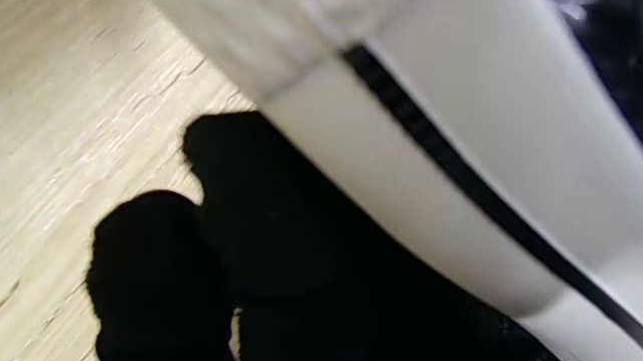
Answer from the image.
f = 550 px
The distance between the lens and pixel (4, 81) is 14.1 cm.
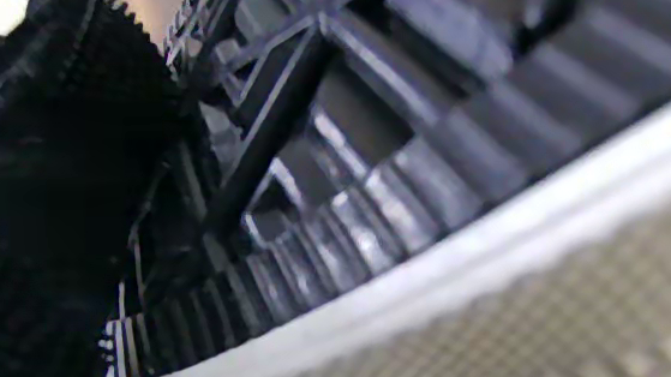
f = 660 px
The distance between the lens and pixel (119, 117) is 8.6 cm.
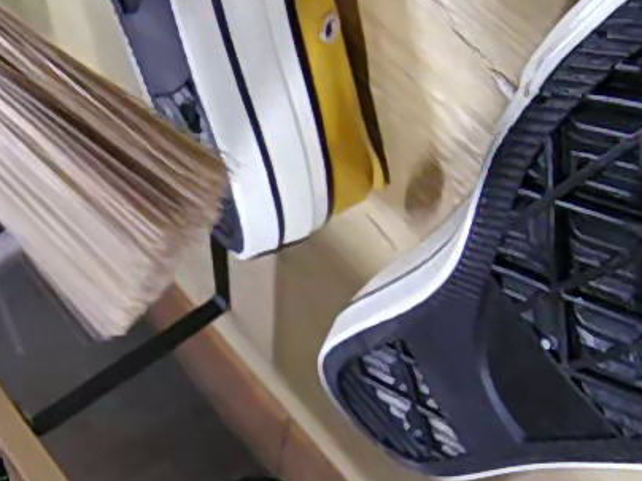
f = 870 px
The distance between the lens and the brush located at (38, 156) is 16.3 cm.
